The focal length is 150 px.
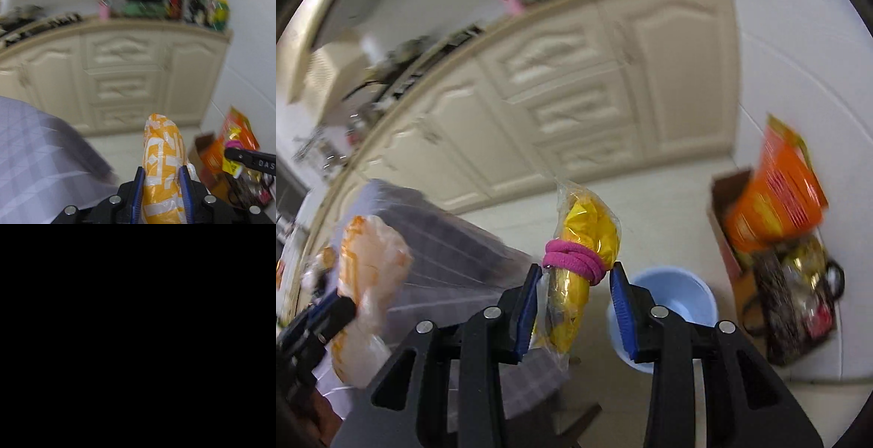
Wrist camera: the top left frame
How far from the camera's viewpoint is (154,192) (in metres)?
0.10

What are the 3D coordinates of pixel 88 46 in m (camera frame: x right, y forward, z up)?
(-0.257, 0.680, 0.333)

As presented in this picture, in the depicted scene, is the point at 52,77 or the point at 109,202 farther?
the point at 52,77

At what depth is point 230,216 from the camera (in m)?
0.05

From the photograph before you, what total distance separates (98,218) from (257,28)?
2.898 feet

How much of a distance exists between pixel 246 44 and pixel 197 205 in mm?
864

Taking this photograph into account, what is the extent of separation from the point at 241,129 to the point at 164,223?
0.78 m

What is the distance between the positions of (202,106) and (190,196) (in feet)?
3.51

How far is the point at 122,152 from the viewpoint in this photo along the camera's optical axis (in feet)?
3.28

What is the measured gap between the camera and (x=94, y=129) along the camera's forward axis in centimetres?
103.1

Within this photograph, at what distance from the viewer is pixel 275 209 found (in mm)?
372

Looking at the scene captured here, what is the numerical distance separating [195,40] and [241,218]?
85.3 centimetres

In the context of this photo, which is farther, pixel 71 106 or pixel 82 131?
pixel 82 131

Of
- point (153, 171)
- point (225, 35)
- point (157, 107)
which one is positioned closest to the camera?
point (153, 171)

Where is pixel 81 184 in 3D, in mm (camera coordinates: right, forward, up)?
(-61, 134, -71)

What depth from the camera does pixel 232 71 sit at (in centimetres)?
74.1

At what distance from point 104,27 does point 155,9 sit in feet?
1.00

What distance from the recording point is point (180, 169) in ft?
0.35

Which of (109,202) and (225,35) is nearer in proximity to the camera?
(109,202)

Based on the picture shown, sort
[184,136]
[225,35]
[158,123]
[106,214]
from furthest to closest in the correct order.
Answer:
[184,136], [225,35], [158,123], [106,214]

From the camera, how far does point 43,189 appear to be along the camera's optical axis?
0.11 metres

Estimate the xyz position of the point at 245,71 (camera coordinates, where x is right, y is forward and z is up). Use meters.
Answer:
(0.561, 0.636, 0.241)

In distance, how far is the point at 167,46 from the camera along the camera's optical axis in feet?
2.41
